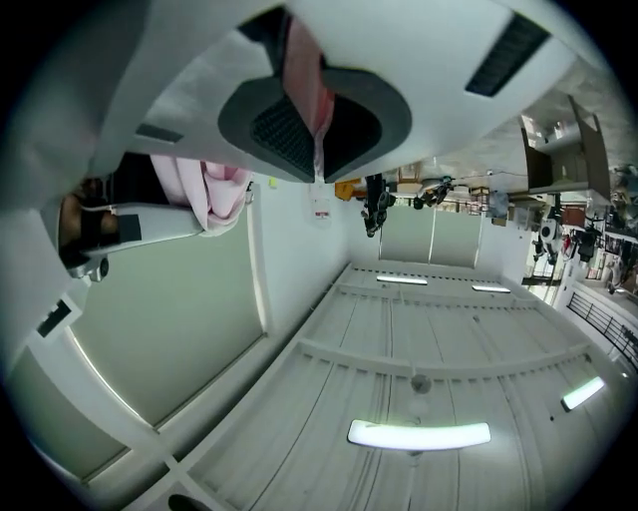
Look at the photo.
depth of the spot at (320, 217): 228 cm
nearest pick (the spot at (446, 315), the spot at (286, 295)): the spot at (286, 295)
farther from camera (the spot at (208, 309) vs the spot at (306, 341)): the spot at (306, 341)
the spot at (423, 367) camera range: 126 cm
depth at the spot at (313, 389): 134 cm
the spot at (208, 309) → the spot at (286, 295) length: 99 cm
